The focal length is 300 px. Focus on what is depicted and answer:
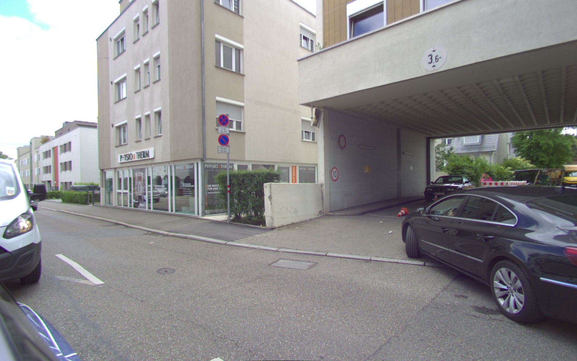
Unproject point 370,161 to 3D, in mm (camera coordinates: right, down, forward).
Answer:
(4002, -832, 13917)

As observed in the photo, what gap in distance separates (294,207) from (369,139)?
603 centimetres

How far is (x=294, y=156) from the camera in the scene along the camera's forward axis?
17.4 meters

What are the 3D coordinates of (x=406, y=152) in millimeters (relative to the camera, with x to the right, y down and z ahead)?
(7022, -1506, 17141)

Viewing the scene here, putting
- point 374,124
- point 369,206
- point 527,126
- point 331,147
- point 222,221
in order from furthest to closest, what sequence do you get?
point 527,126
point 374,124
point 369,206
point 331,147
point 222,221

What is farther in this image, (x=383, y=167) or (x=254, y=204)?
(x=383, y=167)

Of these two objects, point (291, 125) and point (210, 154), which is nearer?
point (210, 154)

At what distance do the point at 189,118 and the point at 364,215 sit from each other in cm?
839

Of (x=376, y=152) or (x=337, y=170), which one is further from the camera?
(x=376, y=152)

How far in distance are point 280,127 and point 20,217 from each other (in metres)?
13.3

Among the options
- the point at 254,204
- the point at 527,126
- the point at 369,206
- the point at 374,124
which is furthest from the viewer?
the point at 527,126

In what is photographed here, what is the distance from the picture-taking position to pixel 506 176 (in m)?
28.9

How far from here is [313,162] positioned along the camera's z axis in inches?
737

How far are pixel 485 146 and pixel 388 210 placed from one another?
3604 cm

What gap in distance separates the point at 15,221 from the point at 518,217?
6.16m

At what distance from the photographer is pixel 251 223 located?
1031cm

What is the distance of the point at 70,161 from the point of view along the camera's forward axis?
147ft

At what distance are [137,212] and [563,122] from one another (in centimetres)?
2270

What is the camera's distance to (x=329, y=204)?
11375mm

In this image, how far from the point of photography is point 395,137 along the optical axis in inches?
631

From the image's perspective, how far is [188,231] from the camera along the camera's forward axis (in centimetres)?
954

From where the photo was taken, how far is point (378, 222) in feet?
31.3

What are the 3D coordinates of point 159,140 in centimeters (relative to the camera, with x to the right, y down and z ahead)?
(-631, -192, 1519)
